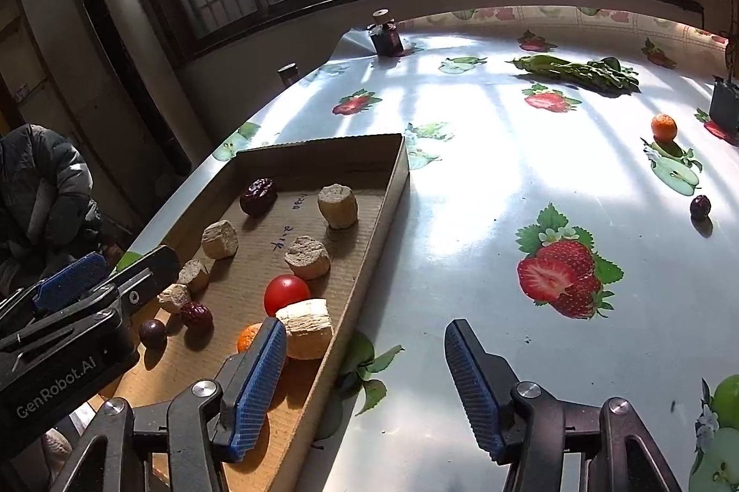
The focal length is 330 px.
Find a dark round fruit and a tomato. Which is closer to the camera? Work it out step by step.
Dark round fruit: at (153, 331), depth ≈ 21.4 cm
Tomato: at (284, 290), depth ≈ 19.4 cm
Compare the depths: 19.4 < 21.4
Closer: tomato
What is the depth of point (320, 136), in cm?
39.2
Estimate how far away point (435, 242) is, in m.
0.225
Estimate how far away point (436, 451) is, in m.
0.133
